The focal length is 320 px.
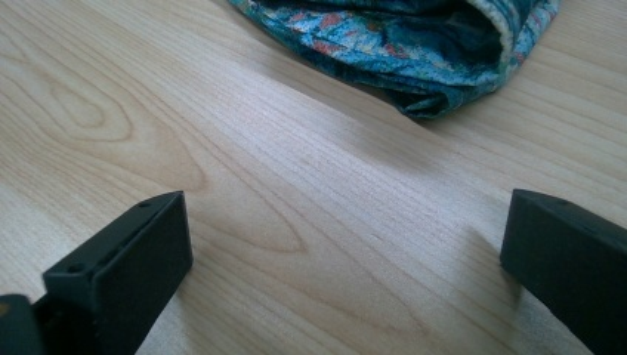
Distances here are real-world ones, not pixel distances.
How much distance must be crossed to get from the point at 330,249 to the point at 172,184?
5.8 cm

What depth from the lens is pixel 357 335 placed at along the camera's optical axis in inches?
3.47

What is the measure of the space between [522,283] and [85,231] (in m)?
0.13

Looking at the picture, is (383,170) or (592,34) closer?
(383,170)

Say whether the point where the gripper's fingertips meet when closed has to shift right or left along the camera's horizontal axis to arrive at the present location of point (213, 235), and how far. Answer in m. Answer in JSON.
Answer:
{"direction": "left", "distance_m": 0.040}

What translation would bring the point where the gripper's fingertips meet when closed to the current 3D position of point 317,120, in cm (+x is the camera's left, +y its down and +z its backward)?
(0.7, -2.8, -0.9)

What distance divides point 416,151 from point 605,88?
84mm

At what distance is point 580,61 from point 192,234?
167mm

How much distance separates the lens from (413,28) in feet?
0.37

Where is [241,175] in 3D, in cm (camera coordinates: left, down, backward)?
(2.5, -0.1, -11.1)

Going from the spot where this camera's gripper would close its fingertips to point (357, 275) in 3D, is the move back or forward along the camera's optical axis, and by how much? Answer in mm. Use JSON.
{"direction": "back", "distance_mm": 17}

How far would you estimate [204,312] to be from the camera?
0.09 meters

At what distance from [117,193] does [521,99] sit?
15.3 centimetres

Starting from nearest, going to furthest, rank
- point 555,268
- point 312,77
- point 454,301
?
point 555,268 < point 454,301 < point 312,77

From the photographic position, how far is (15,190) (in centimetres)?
11.0

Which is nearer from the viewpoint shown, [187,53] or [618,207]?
[618,207]

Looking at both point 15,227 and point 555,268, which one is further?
point 15,227

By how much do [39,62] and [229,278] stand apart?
0.13 meters

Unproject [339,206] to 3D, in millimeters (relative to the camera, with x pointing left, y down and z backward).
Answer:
(-9, 9, -105)

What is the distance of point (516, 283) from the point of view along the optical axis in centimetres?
9.4

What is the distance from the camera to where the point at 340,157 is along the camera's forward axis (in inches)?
4.48

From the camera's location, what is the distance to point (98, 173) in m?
0.11

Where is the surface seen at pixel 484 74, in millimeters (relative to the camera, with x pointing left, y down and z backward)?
(-49, -29, -92)

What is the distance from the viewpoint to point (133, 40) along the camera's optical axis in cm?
14.2

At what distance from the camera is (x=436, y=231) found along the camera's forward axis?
0.10 metres

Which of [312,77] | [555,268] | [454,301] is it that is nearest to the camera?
[555,268]

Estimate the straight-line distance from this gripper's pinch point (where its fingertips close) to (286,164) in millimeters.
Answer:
21
